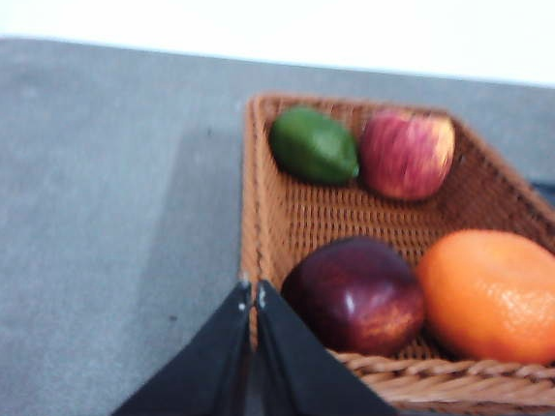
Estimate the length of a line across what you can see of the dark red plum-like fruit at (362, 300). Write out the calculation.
Actual size: about 5.8 cm
Edges: (318, 249), (402, 347)
Size in pixels = sqrt((402 - 318)^2 + (347 - 249)^2) = 129 px
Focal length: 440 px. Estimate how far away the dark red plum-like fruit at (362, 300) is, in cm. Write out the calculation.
Depth = focal length * actual size / size in pixels = 440 * 5.8 / 129 = 19.8 cm
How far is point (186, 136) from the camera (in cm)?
45.3
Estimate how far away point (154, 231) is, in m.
0.32
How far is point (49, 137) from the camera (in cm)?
42.2
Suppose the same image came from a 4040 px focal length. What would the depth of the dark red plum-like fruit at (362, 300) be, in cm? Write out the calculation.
Depth = focal length * actual size / size in pixels = 4040 * 5.8 / 129 = 181.6 cm
